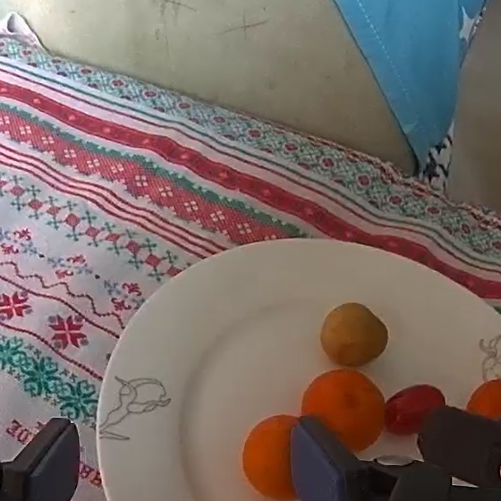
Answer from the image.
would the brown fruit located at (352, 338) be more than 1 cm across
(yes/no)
Yes
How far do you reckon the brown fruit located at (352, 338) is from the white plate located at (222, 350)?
Approx. 5.2 cm
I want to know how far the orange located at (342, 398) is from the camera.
Approx. 23.3 cm
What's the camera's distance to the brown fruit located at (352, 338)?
Approx. 26.0 cm
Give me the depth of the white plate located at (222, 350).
Approx. 26.7 cm
